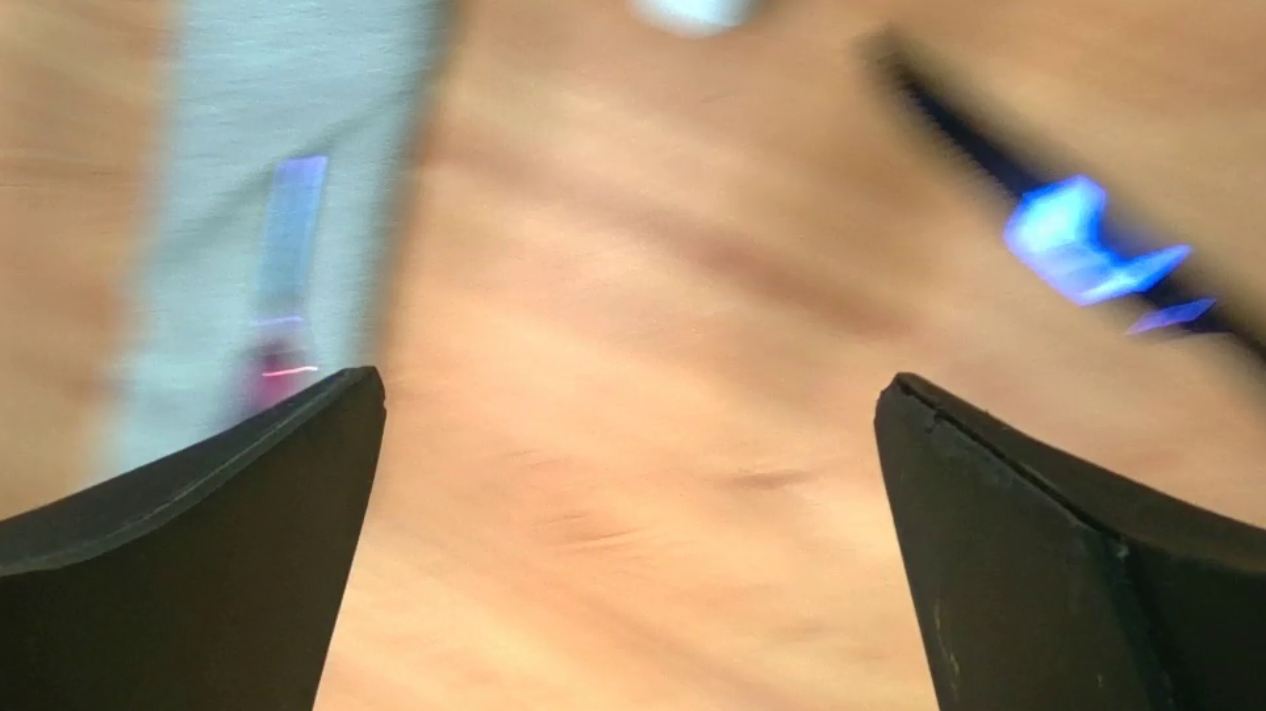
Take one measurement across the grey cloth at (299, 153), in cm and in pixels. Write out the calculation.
True size ≈ 8.4 cm
Edges: (164, 133), (403, 170)
Size in the image = √((403 − 164)² + (170 − 133)²) = 242 px
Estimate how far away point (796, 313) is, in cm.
26.1
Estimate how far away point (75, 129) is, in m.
0.307
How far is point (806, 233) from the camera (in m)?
0.255
